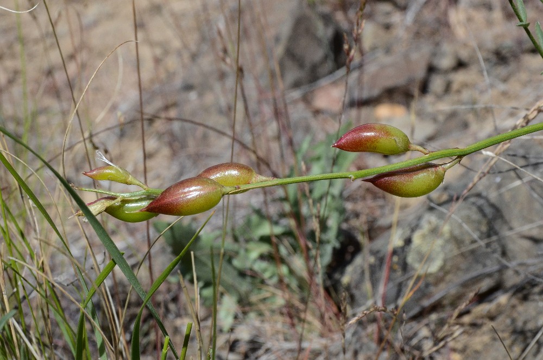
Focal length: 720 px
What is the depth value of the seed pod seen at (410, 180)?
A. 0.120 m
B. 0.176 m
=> B.
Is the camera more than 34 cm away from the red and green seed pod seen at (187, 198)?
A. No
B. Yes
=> A.
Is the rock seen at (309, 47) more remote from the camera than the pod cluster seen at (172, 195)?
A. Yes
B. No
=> A.
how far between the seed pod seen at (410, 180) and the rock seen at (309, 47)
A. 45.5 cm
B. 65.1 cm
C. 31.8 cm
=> A.
